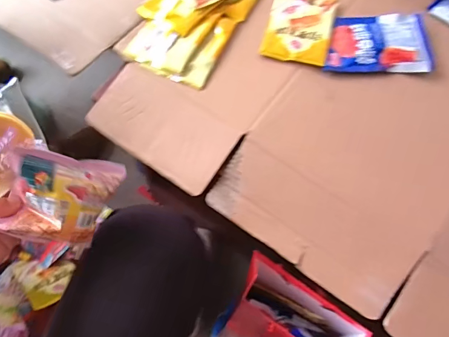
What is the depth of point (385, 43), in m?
0.579
